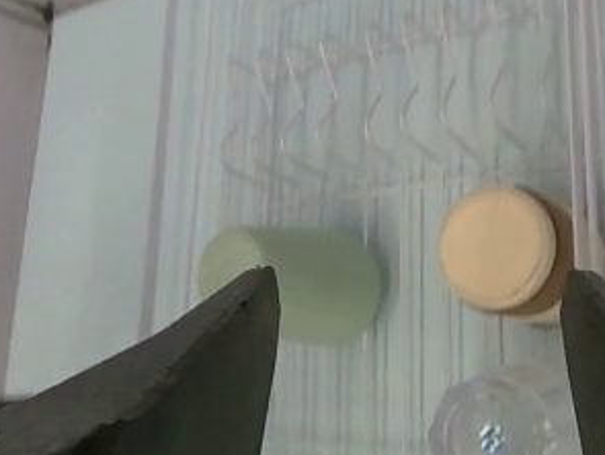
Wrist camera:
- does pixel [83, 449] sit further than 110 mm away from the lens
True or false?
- False.
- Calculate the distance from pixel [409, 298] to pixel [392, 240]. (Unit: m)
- Straight line: 0.044 m.
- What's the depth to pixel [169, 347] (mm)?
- Around 107 mm.
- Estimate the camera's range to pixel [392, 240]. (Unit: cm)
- Close to 56.8 cm.
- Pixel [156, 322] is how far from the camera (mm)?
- Depth: 712 mm.
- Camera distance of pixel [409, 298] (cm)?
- It's 55.1 cm away.
